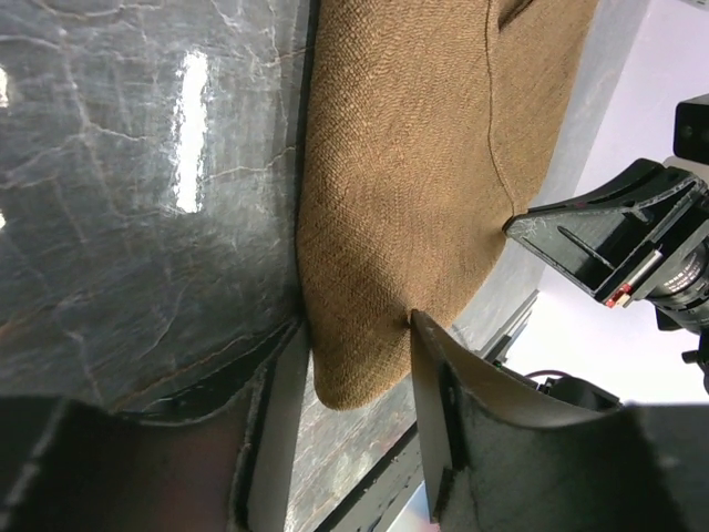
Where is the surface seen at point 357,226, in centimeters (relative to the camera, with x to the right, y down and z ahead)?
(-0.1, -1.3, 13.2)

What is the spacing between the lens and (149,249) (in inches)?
3.61

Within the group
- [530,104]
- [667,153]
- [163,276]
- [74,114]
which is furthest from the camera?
[667,153]

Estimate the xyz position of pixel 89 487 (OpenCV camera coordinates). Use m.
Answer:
(-0.022, 0.018, 0.035)

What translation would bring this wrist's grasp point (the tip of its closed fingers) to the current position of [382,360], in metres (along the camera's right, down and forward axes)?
(0.009, 0.013, 0.001)

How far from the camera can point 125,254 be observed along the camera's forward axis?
8.8cm

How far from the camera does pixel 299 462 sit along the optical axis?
0.20m

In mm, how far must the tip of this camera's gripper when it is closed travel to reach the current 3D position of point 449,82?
94

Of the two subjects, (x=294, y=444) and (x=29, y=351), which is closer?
(x=29, y=351)

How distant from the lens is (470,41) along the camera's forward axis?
161 mm

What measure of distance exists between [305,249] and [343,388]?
0.157ft

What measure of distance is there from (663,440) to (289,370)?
0.286 ft

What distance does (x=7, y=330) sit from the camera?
7.4 cm

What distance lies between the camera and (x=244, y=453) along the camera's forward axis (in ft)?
0.22

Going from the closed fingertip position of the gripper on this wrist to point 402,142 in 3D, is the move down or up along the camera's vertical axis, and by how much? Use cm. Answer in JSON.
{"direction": "up", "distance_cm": 6.1}

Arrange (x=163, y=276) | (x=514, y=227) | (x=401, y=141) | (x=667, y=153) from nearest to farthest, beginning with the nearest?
1. (x=163, y=276)
2. (x=401, y=141)
3. (x=514, y=227)
4. (x=667, y=153)

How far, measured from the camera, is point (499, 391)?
0.08 metres

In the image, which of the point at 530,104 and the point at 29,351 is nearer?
the point at 29,351

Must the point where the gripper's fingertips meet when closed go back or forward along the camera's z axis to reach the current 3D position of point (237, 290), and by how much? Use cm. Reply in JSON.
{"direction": "back", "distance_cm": 3.0}

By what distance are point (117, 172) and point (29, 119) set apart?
16 mm

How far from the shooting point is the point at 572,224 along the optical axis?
28.7 cm

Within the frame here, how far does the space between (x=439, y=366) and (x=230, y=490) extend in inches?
1.98

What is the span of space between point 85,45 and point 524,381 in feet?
1.78

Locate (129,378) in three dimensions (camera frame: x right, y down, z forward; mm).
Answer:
(-54, 26, 100)

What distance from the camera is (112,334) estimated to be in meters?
0.09

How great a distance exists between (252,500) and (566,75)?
0.28 meters
